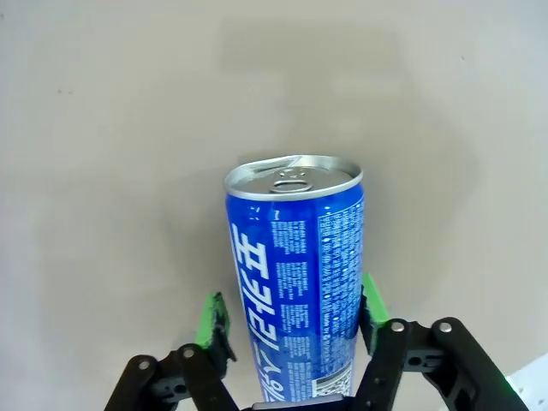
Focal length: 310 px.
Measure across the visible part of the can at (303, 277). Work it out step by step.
Actual size ≈ 4.7 cm
Edge pixels: (238, 284), (361, 271)
Size in pixels = √((361 − 238)² + (284 − 271)²) = 124 px
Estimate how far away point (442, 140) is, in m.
0.133
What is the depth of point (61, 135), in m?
0.126
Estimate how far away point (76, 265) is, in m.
0.155
